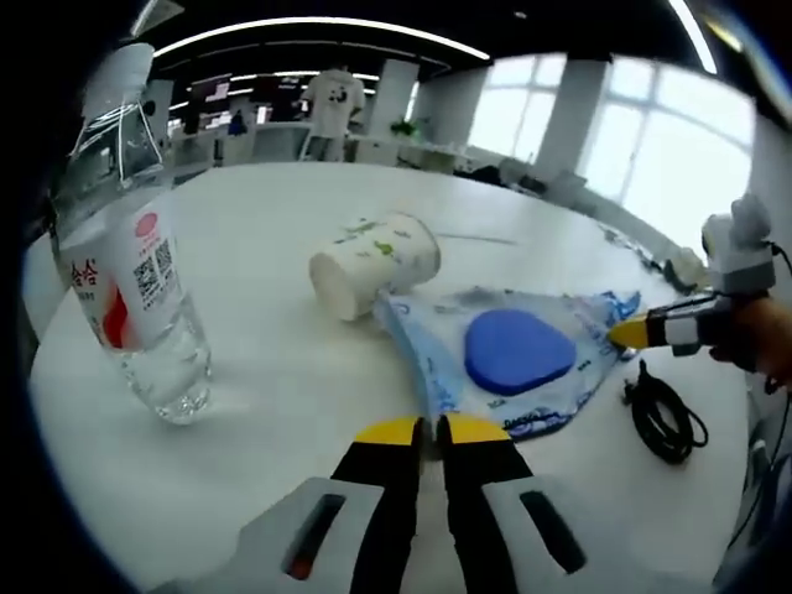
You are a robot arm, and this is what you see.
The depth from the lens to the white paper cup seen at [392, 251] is 175 millimeters.
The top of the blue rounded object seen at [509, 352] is 15 millimeters above the table.
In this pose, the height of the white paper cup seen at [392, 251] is 62 millimeters.
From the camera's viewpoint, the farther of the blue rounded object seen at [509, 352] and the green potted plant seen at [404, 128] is the green potted plant.
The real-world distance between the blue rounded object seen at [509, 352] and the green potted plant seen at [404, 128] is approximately 3650 millimeters.
